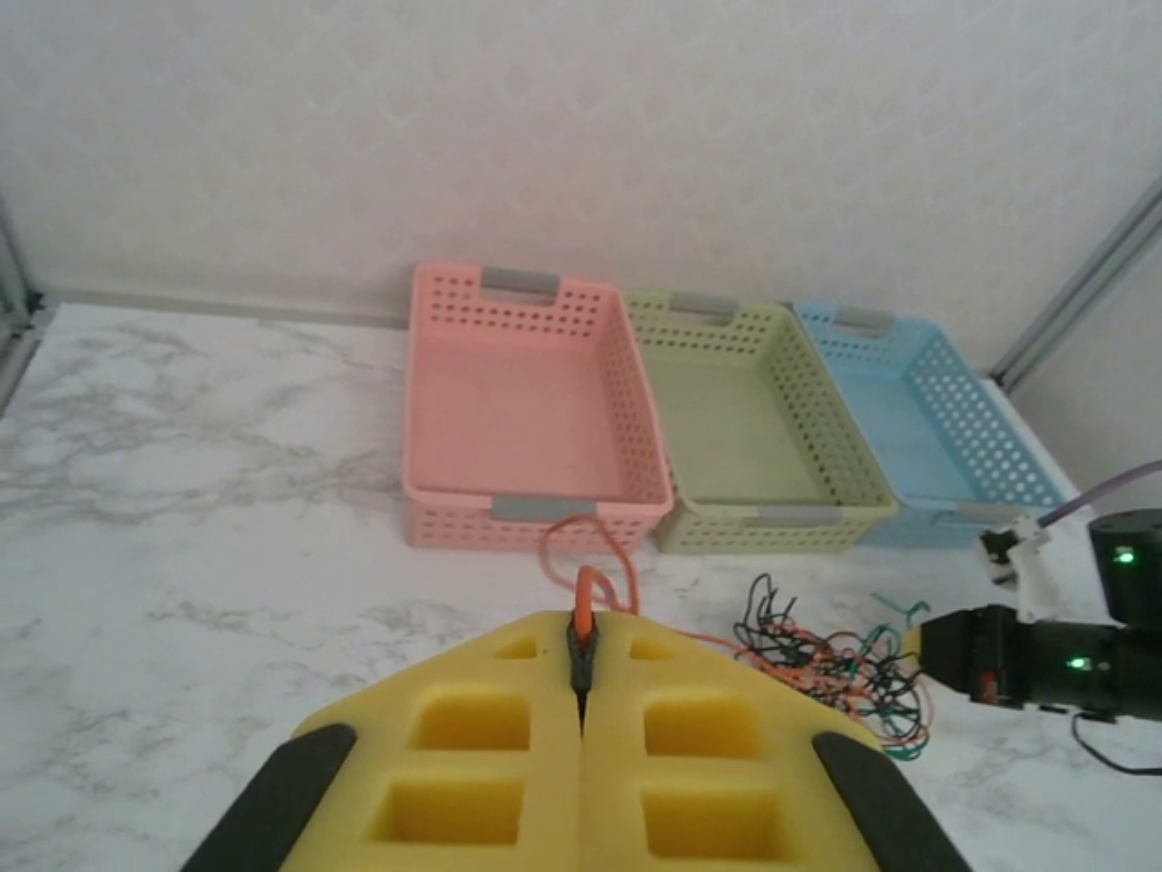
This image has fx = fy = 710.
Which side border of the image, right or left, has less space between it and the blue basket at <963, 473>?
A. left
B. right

B. right

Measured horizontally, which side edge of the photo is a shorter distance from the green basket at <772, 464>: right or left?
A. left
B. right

B. right

